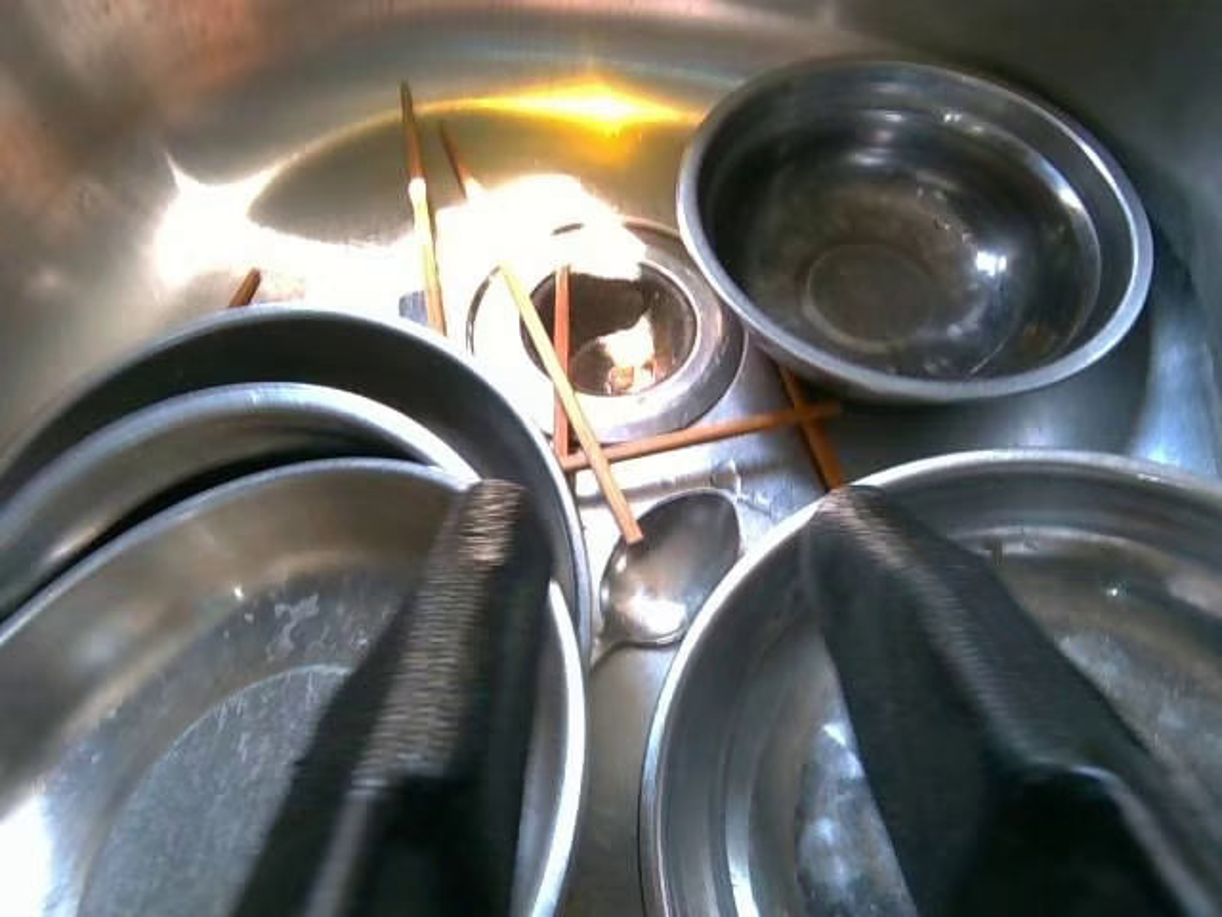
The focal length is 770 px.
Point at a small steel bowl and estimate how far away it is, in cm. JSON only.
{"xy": [917, 218], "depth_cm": 30.7}
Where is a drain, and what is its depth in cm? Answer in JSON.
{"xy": [621, 335], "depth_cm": 31.4}
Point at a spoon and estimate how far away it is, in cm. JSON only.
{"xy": [669, 562], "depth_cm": 25.0}
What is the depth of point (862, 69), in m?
0.299
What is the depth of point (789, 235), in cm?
30.5
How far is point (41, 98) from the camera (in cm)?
27.0
